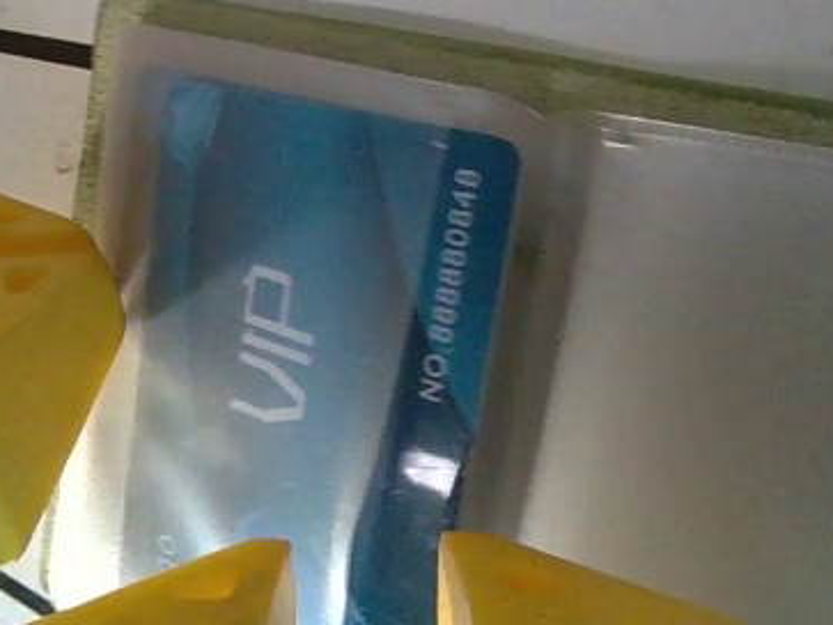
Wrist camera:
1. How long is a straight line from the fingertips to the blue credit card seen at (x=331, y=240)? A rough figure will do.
4 cm
